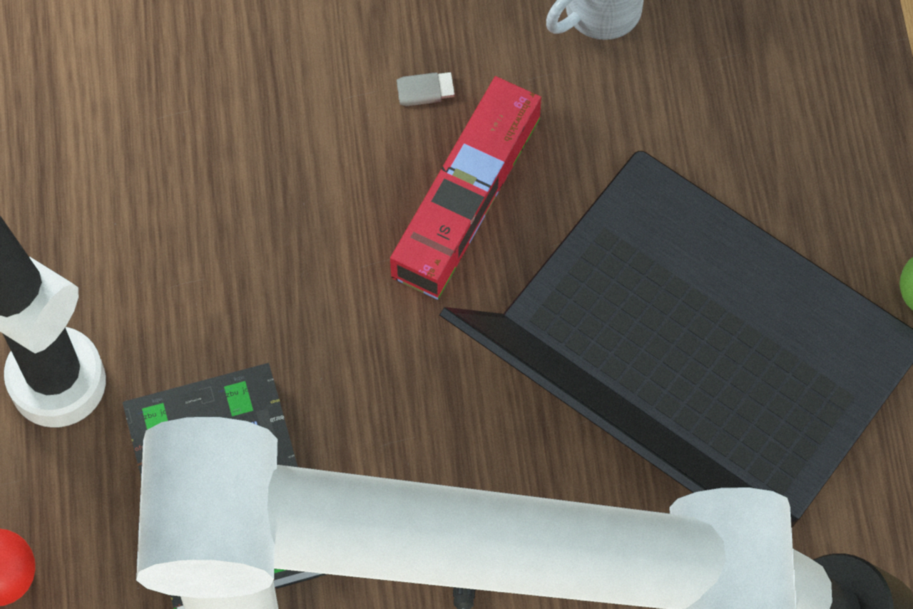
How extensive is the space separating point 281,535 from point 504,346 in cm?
63.8

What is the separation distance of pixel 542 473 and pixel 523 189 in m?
0.267

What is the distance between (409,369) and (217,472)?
2.687 feet

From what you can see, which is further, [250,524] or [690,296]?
[690,296]

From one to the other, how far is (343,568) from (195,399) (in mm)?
750

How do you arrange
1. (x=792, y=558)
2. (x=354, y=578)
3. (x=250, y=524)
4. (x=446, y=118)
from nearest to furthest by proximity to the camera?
(x=250, y=524) < (x=792, y=558) < (x=354, y=578) < (x=446, y=118)

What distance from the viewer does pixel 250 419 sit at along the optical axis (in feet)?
6.241

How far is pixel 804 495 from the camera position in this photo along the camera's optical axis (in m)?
1.892

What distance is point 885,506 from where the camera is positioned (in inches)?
74.81

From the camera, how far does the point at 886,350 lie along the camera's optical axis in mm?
1943

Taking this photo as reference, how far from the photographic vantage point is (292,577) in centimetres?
186.2

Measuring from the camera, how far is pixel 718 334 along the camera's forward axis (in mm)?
1947

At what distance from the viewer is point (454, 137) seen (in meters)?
2.037

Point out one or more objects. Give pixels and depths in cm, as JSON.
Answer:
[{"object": "plug", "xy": [424, 88], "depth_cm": 204.4}]

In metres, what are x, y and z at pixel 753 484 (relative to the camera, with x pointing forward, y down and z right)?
(1.895, 0.151, 0.249)

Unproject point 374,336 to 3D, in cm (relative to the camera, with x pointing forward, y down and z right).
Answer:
(196.1, 2.8, -7.1)

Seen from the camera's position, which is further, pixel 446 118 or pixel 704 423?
pixel 446 118

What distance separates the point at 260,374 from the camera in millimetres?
1918
